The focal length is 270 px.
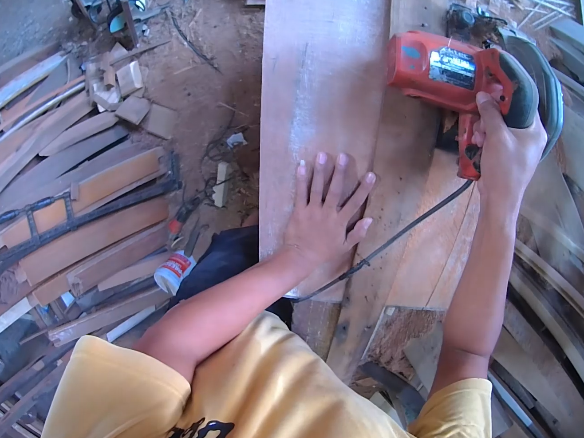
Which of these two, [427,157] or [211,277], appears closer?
[427,157]

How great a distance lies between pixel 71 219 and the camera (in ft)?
2.723

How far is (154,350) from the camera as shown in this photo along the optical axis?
0.751 ft

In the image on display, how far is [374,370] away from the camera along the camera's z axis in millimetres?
1396

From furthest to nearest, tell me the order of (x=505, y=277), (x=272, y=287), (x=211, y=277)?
(x=211, y=277), (x=272, y=287), (x=505, y=277)

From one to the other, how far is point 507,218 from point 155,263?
163.5cm

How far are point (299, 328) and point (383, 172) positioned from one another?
0.435m

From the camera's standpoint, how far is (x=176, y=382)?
0.661 feet

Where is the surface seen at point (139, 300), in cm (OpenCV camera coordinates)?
(-88.1, 45.6, 135.1)

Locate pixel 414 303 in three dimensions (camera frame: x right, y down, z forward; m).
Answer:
(0.266, 0.178, 0.531)

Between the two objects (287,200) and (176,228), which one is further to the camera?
(176,228)

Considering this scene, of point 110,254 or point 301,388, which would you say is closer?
point 301,388

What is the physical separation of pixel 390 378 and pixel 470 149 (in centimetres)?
146.8

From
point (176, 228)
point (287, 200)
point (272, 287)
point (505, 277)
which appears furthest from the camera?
point (176, 228)

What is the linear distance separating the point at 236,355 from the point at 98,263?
3.593 feet

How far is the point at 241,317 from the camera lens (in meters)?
0.338

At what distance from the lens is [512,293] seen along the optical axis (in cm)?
70.7

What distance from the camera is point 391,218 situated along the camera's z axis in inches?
17.33

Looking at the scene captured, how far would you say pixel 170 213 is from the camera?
1.277 meters

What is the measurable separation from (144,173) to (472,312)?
4.137ft

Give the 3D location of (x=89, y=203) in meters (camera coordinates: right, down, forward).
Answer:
(-0.816, -0.080, 0.889)

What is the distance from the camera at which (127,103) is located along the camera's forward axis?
1015mm

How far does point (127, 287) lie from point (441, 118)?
1629 mm
